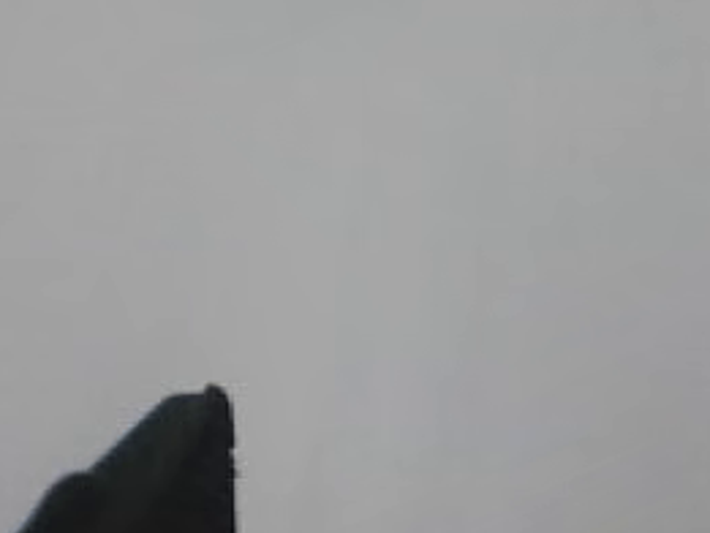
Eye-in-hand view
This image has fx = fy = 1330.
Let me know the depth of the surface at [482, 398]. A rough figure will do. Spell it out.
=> Thirty-seven centimetres
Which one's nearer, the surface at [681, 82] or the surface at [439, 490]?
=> The surface at [439, 490]
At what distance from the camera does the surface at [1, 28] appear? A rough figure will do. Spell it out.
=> Forty-six centimetres
